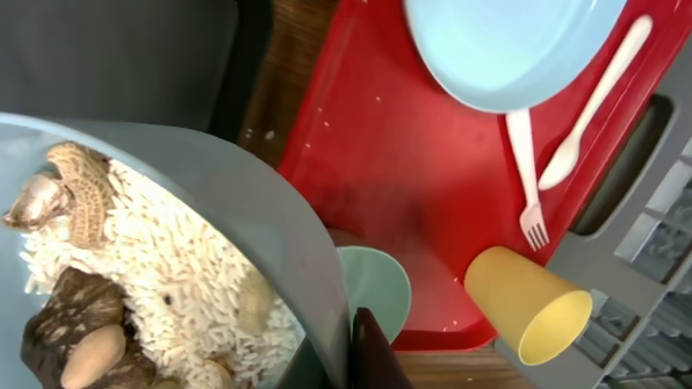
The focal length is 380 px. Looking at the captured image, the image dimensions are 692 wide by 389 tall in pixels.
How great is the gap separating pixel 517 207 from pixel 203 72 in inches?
11.15

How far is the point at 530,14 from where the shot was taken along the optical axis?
0.260 m

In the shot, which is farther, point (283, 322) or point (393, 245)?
point (393, 245)

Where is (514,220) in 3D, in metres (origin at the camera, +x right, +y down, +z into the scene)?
(0.158, 0.024, 0.350)

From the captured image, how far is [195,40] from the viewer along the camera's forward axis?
7.56 inches

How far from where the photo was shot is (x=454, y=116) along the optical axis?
0.274 meters

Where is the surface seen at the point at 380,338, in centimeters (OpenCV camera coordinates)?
(0.7, 2.8, 7.4)

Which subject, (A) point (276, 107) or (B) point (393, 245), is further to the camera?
(B) point (393, 245)

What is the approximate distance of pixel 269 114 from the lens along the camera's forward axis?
0.737 ft

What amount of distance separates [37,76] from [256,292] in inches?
6.26

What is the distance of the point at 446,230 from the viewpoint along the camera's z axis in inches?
12.59

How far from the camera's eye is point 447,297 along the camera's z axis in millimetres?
360

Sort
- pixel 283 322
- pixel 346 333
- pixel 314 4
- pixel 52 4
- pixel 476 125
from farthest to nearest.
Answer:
pixel 476 125 → pixel 314 4 → pixel 52 4 → pixel 283 322 → pixel 346 333

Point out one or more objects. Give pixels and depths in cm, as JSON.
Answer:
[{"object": "red tray", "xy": [406, 181], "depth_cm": 28.2}, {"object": "plate", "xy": [511, 29], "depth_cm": 25.9}, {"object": "scraps", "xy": [81, 286], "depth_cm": 11.4}]

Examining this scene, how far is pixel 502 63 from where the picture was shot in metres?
0.267

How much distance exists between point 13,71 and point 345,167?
0.582 feet

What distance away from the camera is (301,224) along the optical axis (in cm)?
9.4

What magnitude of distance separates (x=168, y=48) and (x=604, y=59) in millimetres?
330
